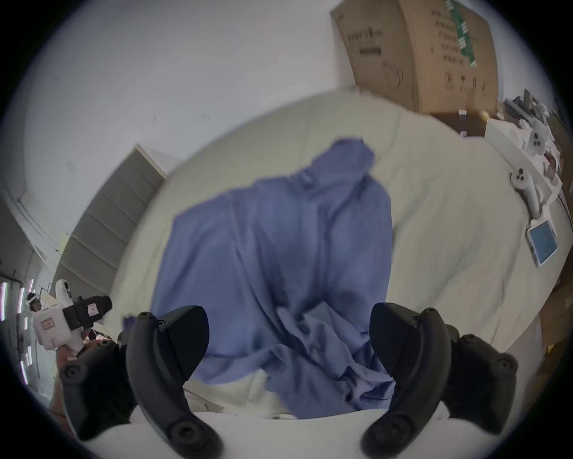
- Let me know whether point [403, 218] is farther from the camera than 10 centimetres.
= Yes.
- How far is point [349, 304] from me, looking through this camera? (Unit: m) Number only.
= 0.172
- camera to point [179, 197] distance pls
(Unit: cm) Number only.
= 63.9
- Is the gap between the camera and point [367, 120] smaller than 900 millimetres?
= Yes.
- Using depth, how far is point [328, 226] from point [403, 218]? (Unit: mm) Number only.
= 120
